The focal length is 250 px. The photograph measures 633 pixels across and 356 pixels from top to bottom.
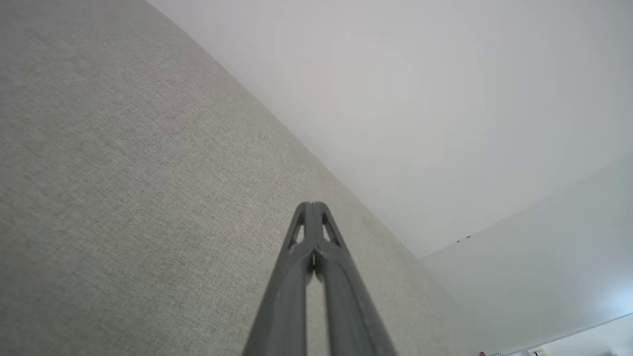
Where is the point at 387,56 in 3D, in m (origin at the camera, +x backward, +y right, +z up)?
(-0.537, 0.155, 0.266)

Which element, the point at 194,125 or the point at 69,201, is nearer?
the point at 69,201

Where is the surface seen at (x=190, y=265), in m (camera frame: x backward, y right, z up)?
(-0.183, -0.092, -0.064)

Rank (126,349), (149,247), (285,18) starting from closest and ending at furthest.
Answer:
(126,349), (149,247), (285,18)

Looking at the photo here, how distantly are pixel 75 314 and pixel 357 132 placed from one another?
1.967 ft

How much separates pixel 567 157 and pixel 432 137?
362 millimetres

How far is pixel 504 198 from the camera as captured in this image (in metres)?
0.725

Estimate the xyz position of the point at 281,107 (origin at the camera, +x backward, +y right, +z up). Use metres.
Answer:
(-0.619, -0.087, 0.177)

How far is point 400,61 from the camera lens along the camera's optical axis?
21.30 inches

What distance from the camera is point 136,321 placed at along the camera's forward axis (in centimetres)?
14.6

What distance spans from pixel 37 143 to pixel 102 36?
0.567ft

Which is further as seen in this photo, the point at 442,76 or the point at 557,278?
the point at 557,278

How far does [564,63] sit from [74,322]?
805 mm

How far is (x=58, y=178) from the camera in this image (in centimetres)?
15.0

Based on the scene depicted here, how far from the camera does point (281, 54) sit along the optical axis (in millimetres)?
553

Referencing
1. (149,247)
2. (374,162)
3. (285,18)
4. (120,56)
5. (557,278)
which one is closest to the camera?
(149,247)

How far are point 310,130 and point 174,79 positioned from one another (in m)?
0.388

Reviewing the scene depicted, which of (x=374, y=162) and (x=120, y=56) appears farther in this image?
(x=374, y=162)

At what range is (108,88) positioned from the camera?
0.709 ft

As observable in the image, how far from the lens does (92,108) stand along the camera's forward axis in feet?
0.634

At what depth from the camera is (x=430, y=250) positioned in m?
0.869

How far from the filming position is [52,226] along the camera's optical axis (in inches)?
5.38

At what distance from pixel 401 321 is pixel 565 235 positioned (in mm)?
797
